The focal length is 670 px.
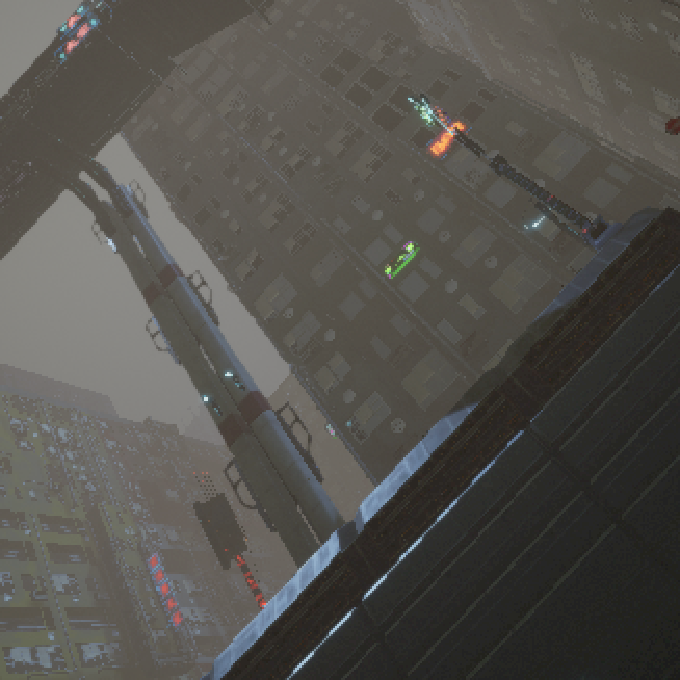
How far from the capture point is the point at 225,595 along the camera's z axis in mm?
73197

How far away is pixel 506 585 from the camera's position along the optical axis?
52.0 ft

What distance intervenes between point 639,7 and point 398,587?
94.5 ft

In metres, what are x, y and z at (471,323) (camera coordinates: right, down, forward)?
(5.75, -0.87, 29.11)

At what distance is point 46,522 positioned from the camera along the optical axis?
62799mm

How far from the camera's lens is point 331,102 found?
39.6 metres

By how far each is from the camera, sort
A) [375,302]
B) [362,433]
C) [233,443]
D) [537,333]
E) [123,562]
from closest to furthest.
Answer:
[537,333] → [233,443] → [362,433] → [375,302] → [123,562]

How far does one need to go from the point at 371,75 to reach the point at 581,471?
28617 mm

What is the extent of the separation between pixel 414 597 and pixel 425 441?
3828 mm

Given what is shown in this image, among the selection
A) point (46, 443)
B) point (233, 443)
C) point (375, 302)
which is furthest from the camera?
point (46, 443)

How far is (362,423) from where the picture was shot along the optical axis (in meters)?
30.5

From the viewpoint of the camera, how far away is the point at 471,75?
3504cm

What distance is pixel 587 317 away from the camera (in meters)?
17.1

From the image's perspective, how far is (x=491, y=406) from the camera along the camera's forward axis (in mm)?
17679

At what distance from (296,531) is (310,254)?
56.2 ft

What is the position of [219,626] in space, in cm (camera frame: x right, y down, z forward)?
(-1124, 2640, 6870)

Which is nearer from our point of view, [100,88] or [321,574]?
[321,574]

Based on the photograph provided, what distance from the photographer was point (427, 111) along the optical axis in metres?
22.0

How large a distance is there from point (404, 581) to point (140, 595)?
5004 centimetres

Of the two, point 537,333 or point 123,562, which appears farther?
point 123,562

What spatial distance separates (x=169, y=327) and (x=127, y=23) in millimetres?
16942

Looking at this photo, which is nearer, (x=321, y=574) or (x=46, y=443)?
(x=321, y=574)

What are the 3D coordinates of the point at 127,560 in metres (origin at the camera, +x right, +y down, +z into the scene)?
(-18.52, 18.75, 63.17)
